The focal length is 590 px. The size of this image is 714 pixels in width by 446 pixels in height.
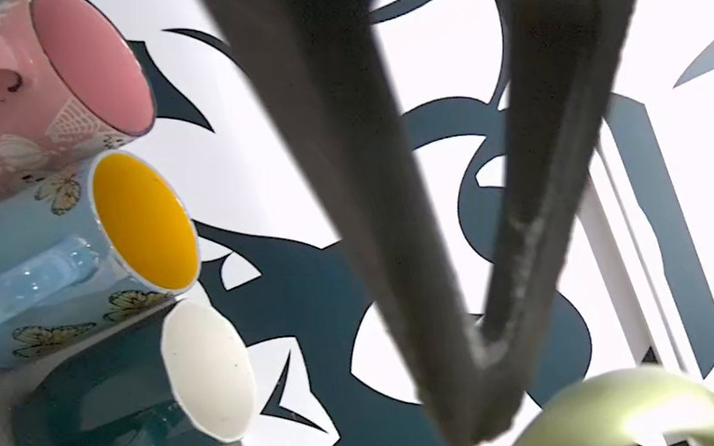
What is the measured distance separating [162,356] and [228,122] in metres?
0.306

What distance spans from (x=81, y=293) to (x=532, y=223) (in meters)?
0.314

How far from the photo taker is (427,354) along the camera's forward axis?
0.254ft

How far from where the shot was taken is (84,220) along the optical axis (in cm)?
34.5

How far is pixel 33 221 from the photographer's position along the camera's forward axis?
356 millimetres

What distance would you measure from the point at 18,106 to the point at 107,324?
11.7 cm

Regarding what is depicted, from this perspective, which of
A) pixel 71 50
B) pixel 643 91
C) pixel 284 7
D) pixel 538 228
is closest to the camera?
pixel 284 7

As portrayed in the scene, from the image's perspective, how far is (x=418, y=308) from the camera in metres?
0.074

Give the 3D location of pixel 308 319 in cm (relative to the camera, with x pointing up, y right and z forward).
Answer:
(-9.1, -4.2, 60.3)

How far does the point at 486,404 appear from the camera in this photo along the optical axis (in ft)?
0.285

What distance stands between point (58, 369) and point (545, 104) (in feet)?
1.210

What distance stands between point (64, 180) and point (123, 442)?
0.134 m

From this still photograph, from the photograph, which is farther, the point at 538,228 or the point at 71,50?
the point at 71,50

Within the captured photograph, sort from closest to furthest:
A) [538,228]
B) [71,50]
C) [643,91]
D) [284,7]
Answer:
1. [284,7]
2. [538,228]
3. [71,50]
4. [643,91]

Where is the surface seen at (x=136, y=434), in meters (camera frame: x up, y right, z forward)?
(-0.101, -0.106, 0.327)

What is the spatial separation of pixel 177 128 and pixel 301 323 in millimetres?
205

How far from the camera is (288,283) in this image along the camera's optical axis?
60.6 cm

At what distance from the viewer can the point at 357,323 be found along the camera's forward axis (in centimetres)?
59.3

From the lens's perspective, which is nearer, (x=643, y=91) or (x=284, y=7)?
(x=284, y=7)

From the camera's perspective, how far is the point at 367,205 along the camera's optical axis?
6.7cm

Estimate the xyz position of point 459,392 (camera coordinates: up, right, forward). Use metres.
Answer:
(-0.023, 0.015, 0.082)

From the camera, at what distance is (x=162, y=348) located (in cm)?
35.2
